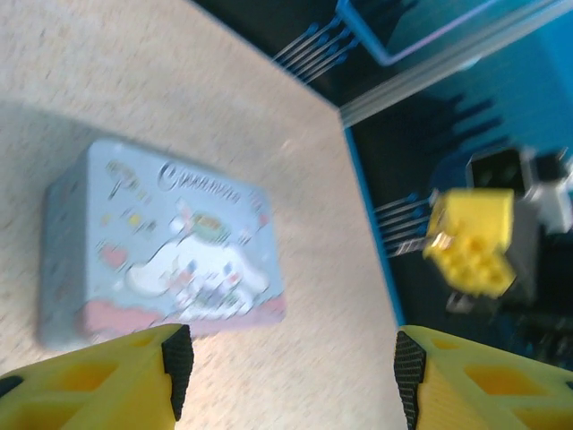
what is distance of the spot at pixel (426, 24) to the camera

66 cm.

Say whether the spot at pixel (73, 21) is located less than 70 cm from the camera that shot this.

Yes.

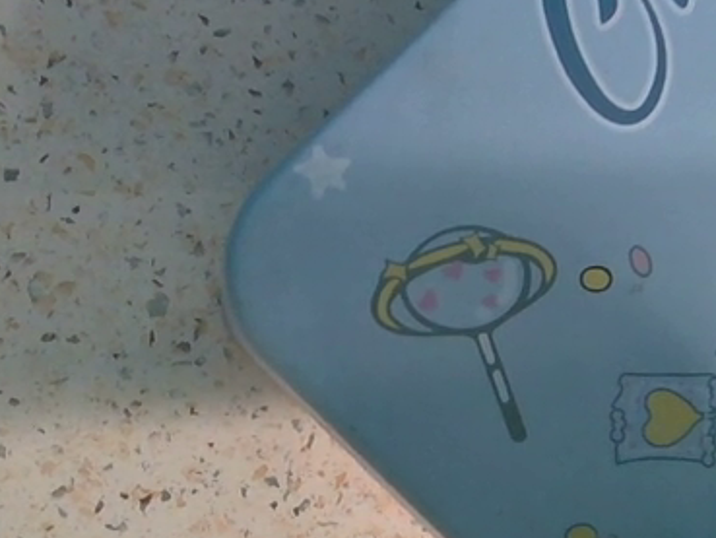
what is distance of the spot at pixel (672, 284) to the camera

9 cm.

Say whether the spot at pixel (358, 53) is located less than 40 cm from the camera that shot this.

Yes.

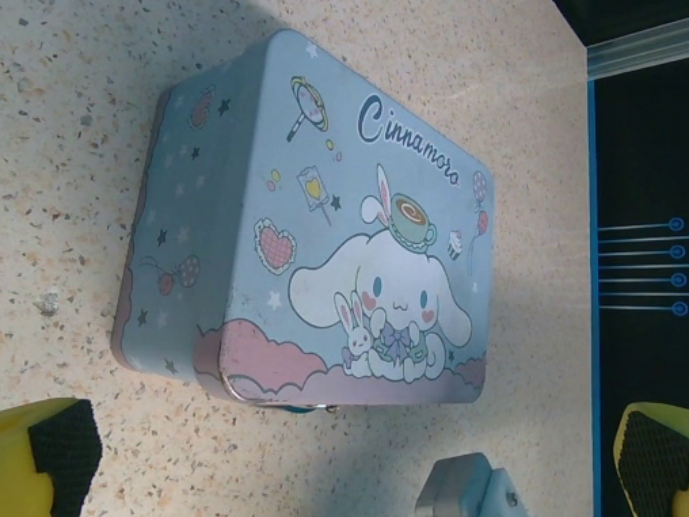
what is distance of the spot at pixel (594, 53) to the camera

75 cm.

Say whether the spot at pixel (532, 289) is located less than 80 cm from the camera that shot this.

Yes.

